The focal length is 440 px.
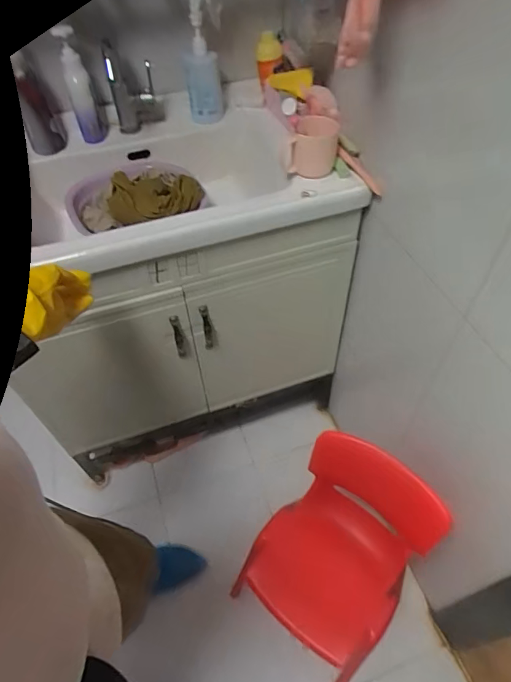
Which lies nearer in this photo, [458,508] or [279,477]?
[458,508]

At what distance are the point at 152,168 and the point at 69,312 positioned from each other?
568 millimetres

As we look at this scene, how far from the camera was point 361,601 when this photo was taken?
0.929 m

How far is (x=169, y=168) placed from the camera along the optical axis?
1083 millimetres

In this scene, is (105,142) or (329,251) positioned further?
(105,142)

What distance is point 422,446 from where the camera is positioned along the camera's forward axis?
4.516ft

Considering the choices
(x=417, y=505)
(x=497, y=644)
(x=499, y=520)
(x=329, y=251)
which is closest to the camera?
(x=417, y=505)

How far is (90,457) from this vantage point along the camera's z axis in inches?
51.71

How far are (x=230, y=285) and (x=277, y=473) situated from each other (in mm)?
784

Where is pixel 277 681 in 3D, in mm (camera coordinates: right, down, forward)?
(55, 841, 1087)

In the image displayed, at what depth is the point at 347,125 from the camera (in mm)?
1281

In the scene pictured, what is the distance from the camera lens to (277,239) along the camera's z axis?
2.958ft

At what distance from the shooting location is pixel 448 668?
106.7cm

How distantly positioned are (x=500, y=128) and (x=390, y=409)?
2.709ft

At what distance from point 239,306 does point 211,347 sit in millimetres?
122

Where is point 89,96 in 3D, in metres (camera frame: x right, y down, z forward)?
(-0.379, -0.558, 1.005)

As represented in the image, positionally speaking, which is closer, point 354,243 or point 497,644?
point 354,243

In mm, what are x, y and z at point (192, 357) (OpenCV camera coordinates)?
(-153, 41, 1067)

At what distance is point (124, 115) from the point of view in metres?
1.076

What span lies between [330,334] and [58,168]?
0.804m

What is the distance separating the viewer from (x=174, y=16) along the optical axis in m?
0.965

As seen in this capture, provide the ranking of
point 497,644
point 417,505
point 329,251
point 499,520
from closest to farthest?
1. point 417,505
2. point 329,251
3. point 497,644
4. point 499,520

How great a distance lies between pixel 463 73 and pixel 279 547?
1098 millimetres
